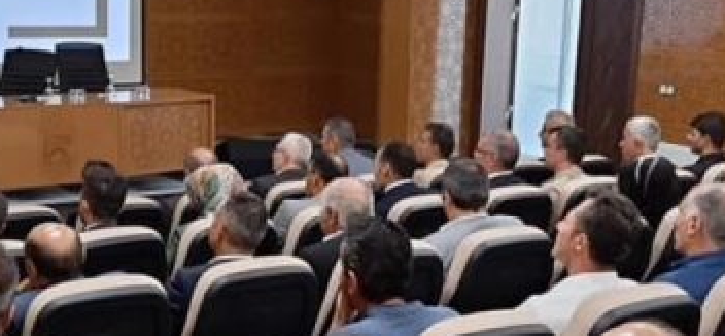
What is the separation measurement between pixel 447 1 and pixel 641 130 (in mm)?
4300

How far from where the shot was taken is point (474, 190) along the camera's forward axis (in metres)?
4.19

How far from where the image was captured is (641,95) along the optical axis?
873 centimetres

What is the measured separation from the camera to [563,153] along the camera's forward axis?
18.4 ft

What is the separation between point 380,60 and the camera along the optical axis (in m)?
10.1

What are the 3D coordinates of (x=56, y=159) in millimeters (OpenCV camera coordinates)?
(-2101, -56, 7985)

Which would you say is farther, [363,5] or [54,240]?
[363,5]

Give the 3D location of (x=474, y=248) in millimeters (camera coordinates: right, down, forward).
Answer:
(345, 249, 3629)

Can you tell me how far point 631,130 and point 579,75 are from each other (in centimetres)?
377

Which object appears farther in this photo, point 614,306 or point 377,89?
point 377,89

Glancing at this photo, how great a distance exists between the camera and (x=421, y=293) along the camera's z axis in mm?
3679

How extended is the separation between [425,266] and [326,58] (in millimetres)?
7599

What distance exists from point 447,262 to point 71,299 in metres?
1.50

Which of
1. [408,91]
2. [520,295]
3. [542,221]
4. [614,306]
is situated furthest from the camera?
[408,91]

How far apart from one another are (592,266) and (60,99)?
5599mm

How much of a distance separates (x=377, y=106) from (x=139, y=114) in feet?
8.64

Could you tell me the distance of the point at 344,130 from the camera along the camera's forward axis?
624 cm

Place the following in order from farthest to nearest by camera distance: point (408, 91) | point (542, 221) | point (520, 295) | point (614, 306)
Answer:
point (408, 91) → point (542, 221) → point (520, 295) → point (614, 306)

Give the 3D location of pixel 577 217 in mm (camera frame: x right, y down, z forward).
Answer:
(591, 137, 3254)

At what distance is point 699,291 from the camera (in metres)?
3.45

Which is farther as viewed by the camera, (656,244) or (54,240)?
(656,244)

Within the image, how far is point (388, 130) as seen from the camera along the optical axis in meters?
9.98

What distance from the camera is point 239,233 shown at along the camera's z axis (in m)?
3.51
